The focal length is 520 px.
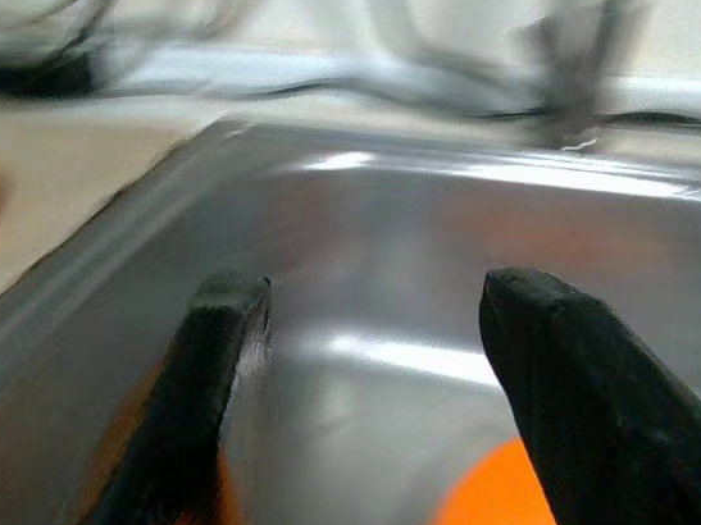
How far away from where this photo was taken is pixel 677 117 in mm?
374

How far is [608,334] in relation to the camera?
7.1 cm

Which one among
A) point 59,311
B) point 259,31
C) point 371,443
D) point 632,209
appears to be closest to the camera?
point 59,311

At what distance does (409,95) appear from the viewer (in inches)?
16.07

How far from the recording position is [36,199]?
275mm

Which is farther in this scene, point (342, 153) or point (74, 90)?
point (74, 90)

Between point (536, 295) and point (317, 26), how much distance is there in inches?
15.17

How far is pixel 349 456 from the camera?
35.8 cm

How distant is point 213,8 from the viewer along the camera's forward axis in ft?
1.363

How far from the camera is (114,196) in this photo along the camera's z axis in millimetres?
288

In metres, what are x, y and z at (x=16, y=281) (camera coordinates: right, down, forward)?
(-0.148, 0.008, 0.223)

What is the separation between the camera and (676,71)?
14.53 inches

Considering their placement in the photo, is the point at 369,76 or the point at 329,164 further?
the point at 369,76

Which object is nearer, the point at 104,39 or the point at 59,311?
the point at 59,311

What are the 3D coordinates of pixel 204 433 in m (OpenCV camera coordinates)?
(-0.017, 0.019, 0.058)

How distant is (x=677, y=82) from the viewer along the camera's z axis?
1.221 ft

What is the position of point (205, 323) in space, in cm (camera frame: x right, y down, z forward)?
(-2.1, 0.9, 7.3)

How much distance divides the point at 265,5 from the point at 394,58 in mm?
113

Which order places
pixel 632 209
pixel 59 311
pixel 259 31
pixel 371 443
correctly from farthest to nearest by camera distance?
pixel 259 31
pixel 371 443
pixel 632 209
pixel 59 311

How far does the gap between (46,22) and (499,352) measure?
1.668 ft

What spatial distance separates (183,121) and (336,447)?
26.3 cm

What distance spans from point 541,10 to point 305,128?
7.49 inches

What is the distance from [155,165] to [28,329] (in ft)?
0.460
